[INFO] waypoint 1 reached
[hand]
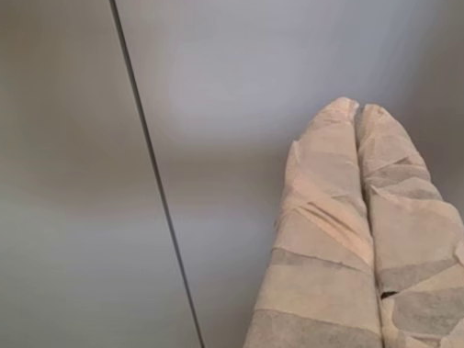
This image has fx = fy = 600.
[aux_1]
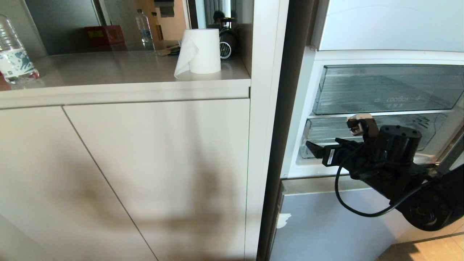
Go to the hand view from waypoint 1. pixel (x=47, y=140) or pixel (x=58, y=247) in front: pixel (x=47, y=140)
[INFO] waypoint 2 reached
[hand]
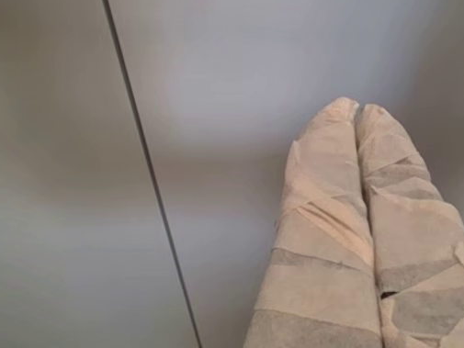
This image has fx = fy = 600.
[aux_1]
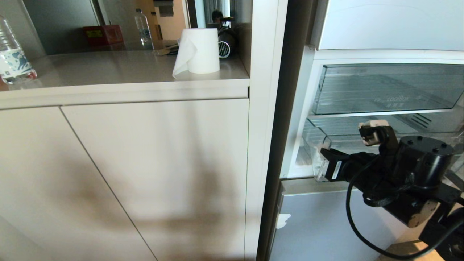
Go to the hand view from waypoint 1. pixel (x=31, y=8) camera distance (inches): 18.5
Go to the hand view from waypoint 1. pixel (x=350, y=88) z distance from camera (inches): 21.7
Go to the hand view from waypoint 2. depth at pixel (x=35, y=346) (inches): 34.2
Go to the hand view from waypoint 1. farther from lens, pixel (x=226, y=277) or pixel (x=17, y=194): pixel (x=226, y=277)
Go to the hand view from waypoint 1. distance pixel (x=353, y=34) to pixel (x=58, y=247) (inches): 16.0
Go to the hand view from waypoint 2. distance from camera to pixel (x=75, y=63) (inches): 20.0
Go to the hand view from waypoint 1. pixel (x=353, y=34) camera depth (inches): 19.9
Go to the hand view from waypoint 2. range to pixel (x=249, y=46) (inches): 19.9
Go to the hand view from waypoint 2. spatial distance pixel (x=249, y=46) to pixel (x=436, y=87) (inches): 7.4
